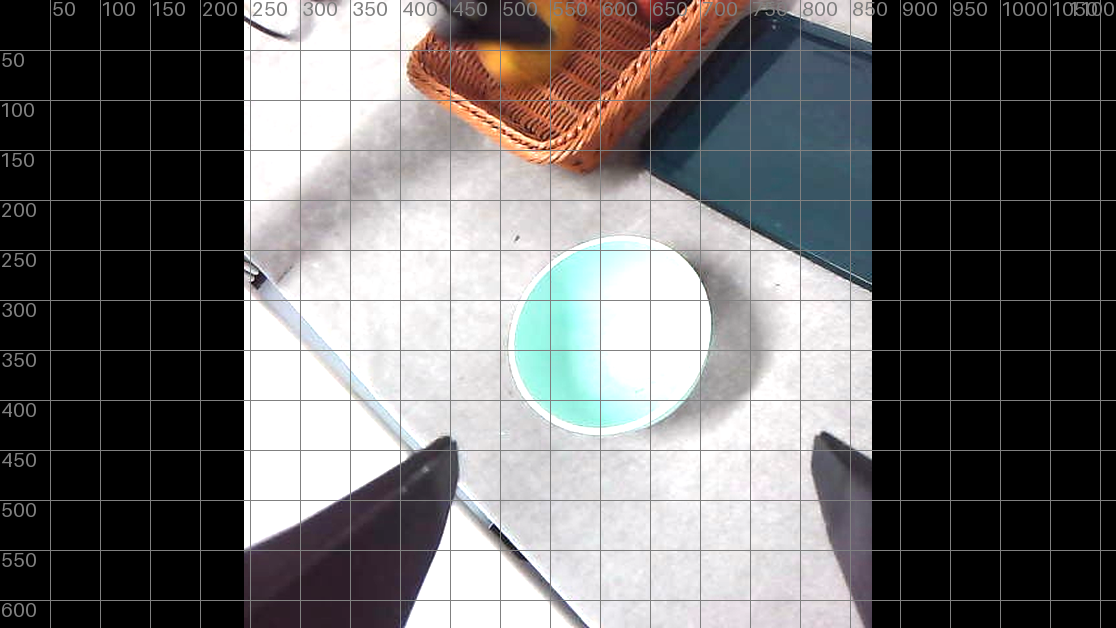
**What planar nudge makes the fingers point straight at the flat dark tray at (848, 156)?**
Slide 14.3 centimetres to the right and 2.6 centimetres up.

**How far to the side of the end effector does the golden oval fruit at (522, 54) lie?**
Around 8.3 centimetres to the left.

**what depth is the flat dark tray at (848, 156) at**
The flat dark tray at (848, 156) sits about 39.6 centimetres away.

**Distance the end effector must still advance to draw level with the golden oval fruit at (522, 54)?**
About 37.3 centimetres.

